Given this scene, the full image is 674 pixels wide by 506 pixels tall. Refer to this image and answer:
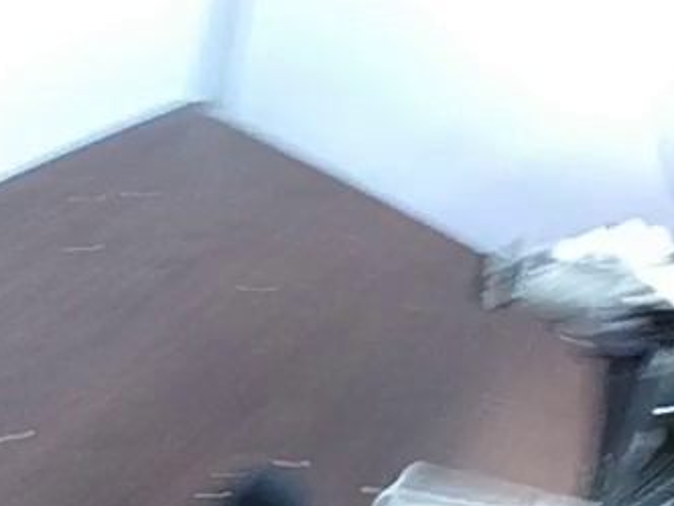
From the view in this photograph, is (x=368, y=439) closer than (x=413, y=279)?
Yes

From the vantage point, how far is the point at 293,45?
34.10 inches

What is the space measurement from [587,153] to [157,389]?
516mm

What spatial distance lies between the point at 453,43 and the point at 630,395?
22.64 inches

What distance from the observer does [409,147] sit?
2.753ft

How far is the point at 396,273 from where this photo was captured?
70.5cm

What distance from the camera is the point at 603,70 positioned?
67.6 centimetres

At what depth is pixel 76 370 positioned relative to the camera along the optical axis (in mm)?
507

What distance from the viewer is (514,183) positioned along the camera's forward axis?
0.785m

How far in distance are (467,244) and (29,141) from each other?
54.5cm

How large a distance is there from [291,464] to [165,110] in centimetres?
55.4

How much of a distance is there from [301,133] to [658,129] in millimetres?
462

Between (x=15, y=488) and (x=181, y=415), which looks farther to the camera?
(x=181, y=415)

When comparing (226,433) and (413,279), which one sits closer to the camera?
(226,433)

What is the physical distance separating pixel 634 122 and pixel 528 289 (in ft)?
1.686

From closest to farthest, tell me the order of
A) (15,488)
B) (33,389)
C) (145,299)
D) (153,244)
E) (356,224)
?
(15,488) → (33,389) → (145,299) → (153,244) → (356,224)

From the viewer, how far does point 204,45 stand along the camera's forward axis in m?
0.908

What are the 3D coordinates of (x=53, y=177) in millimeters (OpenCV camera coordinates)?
(-309, -85, 704)

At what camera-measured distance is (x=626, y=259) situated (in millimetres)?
261

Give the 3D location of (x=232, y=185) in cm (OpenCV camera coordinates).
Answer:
(-11.8, -7.6, 76.5)

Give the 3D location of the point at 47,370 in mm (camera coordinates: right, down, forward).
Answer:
(-228, 89, 500)

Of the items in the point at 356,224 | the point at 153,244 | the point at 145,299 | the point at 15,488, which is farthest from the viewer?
the point at 356,224

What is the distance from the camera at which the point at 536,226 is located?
2.606 feet
